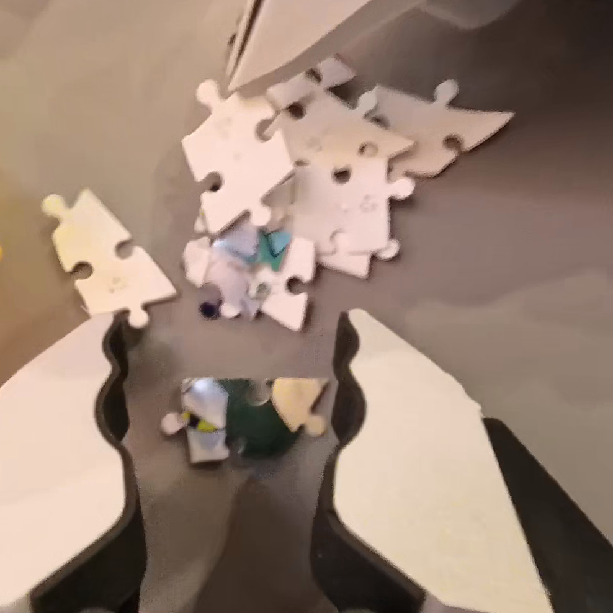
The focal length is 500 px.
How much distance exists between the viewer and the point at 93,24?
157mm

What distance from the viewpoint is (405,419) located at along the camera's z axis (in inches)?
3.59

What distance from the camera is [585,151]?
0.571ft

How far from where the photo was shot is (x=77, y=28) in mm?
156

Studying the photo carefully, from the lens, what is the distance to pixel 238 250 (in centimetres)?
14.4

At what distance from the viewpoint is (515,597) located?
0.207ft

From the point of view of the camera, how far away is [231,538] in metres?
0.132

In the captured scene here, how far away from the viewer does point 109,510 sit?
0.218 feet

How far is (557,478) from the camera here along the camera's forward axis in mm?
151
